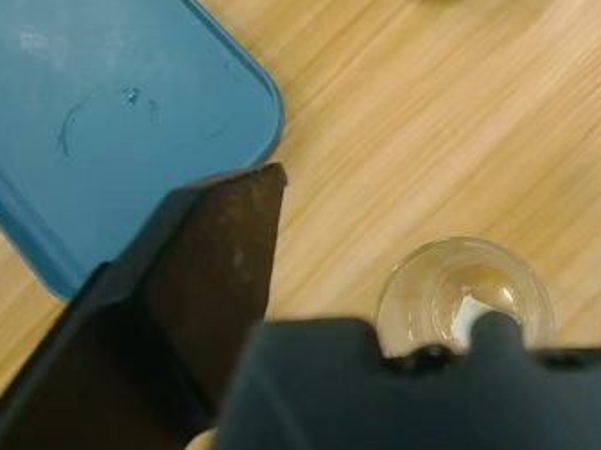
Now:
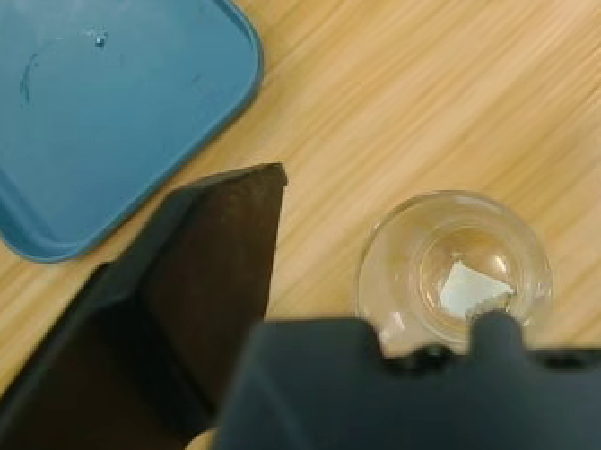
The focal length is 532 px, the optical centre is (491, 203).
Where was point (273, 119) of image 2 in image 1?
[293, 165]
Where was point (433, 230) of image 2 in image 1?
[443, 267]
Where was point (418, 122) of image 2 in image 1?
[428, 165]
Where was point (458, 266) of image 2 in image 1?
[468, 299]
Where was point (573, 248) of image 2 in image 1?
[576, 280]
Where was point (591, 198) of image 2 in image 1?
[591, 232]
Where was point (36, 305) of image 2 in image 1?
hidden
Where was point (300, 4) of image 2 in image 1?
[316, 58]
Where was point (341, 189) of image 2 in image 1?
[358, 229]
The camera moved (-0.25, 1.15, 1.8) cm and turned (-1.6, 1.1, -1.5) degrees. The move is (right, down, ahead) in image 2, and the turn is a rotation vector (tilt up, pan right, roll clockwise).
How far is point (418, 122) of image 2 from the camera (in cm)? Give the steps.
In image 1: (428, 165)
Lens distortion: small
With the camera's turn undone = (428, 165) rotated by (1.6, -1.1, 1.5) degrees = (419, 148)
Parallax in y = 148 - 122 = 26 px
Pixels from centre = 148 - 203 = -55 px
Depth = (focal length * move down - pixels from centre * move ahead) / parallax = (532 * 1.15 - (-55) * 1.8) / 26 = (611.8 - (-99)) / 26 = 710.8 / 26 = 27.3 cm
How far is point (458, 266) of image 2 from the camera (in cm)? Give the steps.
In image 1: (468, 299)
Lens distortion: small
With the camera's turn undone = (468, 299) rotated by (1.6, -1.1, 1.5) degrees = (456, 283)
Parallax in y = 283 - 266 = 17 px
Pixels from centre = 283 - 203 = 80 px
Depth = (focal length * move down - pixels from centre * move ahead) / parallax = (532 * 1.15 - 80 * 1.8) / 17 = (611.8 - 144) / 17 = 467.8 / 17 = 27.5 cm
